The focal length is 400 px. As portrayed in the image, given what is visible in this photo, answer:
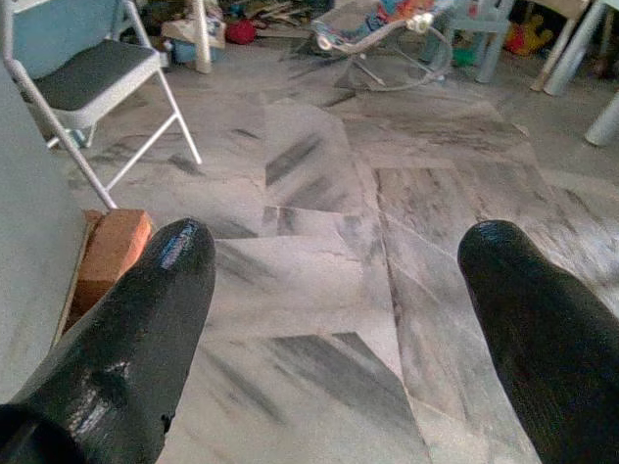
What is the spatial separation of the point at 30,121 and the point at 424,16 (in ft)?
5.147

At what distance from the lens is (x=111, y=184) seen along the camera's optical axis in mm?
980

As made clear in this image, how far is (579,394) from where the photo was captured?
2.48 inches

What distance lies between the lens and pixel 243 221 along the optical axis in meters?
1.178

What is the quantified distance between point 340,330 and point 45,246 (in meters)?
0.620

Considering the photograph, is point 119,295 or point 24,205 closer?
point 119,295

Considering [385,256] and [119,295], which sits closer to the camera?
[119,295]

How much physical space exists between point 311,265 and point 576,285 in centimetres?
100.5

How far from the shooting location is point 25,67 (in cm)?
79.7

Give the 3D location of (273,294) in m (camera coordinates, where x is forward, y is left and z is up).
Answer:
(1.005, 0.090, -0.156)

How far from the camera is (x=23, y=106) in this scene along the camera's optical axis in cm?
62.5

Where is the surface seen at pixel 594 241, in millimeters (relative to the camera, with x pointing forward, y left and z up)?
(1205, -861, -28)

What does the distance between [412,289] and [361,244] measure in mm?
193

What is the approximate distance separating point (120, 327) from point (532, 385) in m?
0.072

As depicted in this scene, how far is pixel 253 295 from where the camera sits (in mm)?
1000

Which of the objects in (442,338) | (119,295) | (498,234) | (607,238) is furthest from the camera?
(607,238)

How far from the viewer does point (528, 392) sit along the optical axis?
0.244 feet

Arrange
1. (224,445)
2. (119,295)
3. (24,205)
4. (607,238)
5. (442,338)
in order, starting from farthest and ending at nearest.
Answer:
1. (607,238)
2. (442,338)
3. (224,445)
4. (24,205)
5. (119,295)

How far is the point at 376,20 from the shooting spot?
1.897 metres

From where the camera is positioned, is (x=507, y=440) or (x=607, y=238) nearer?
(x=507, y=440)

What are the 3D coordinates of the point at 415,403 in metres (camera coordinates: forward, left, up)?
(0.835, -0.222, -0.359)

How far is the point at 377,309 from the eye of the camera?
98.8cm

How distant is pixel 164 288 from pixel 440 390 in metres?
0.904
